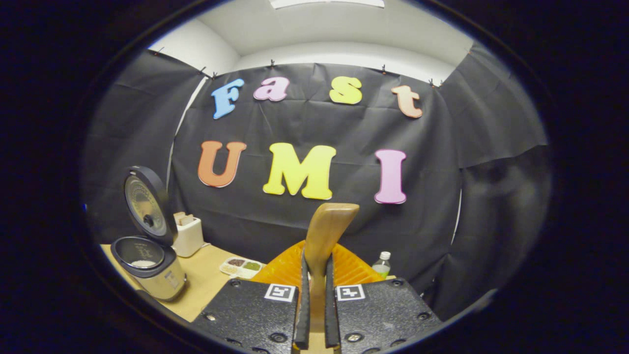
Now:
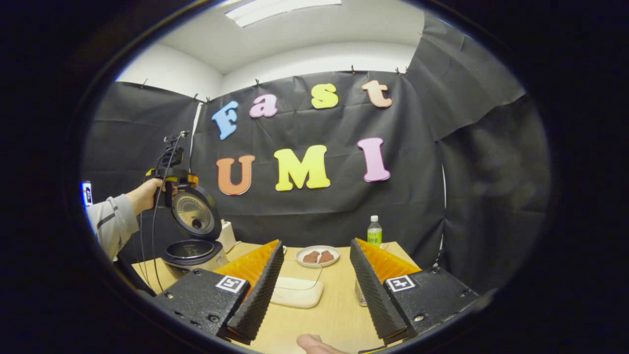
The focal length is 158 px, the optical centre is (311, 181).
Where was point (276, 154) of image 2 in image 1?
[272, 147]
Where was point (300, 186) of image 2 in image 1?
[293, 192]
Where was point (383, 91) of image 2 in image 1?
[414, 100]
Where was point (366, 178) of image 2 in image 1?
[378, 198]
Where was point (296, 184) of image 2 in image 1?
[289, 188]
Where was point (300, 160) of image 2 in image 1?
[301, 160]
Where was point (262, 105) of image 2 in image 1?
[270, 87]
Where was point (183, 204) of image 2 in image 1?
[135, 191]
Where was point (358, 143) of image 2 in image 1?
[377, 154]
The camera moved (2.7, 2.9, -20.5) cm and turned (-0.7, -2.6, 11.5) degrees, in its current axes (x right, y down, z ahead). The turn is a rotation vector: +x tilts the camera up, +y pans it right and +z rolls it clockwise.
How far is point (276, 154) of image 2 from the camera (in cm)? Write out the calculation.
Match in image 1: (272, 147)
Lens distortion: small
Corrected for the turn = (272, 147) rotated by (0.7, 2.6, -11.5) degrees = (273, 153)
Shift in x = 273 - 276 = -3 px, too small to triangulate
Estimated depth ~ 99.6 cm
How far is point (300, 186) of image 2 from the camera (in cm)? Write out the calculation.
Match in image 1: (293, 192)
Lens distortion: small
Corrected for the turn = (293, 192) rotated by (0.7, 2.6, -11.5) degrees = (303, 193)
Shift in y = 193 - 186 = 7 px, too small to triangulate
Estimated depth ~ 96.5 cm
